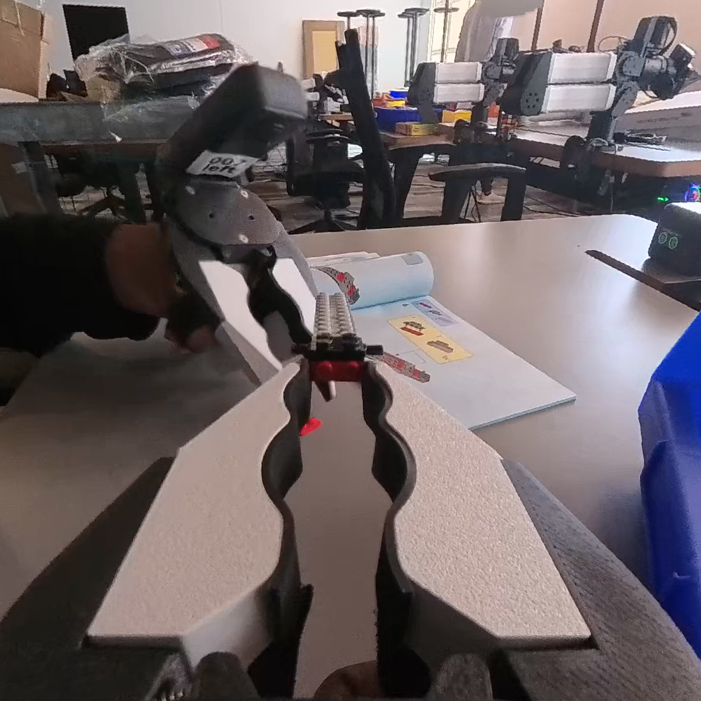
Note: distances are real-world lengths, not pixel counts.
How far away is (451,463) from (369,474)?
175 millimetres

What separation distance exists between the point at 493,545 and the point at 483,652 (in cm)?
1.8

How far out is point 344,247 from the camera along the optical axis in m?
0.64

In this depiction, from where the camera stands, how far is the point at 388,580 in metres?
0.07

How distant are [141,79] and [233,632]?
1.82m

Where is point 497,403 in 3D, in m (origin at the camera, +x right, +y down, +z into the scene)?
(0.099, 0.039, 0.321)

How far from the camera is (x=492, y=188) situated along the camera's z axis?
481.2 centimetres

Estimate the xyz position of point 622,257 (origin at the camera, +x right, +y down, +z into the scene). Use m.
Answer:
(0.322, -0.103, 0.591)

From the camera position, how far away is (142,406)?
12.70 inches

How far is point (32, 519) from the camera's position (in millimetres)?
232

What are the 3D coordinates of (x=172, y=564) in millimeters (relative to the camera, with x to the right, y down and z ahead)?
(-27, 33, 69)

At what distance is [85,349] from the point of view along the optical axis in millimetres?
402

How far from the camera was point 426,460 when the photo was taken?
0.09 meters

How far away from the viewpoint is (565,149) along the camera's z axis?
1.37 meters

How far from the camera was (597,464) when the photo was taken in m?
0.27
